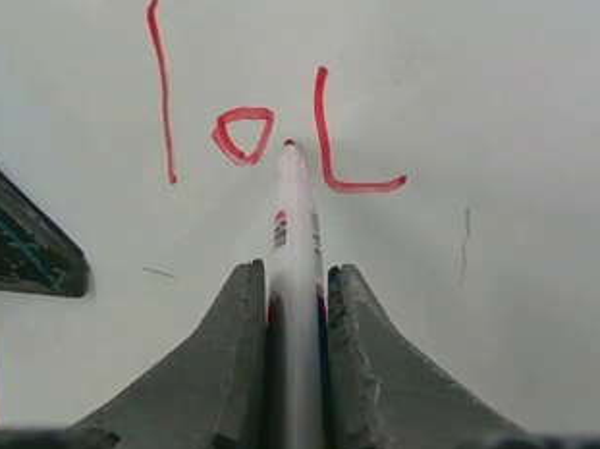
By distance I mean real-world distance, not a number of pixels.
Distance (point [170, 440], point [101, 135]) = 172 millimeters
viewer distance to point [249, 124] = 218 millimeters
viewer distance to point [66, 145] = 240 millimeters
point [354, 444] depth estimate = 78 millimeters
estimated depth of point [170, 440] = 75 millimeters
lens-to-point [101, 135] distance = 234 millimeters
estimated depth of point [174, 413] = 83 millimeters
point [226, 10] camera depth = 205 millimeters
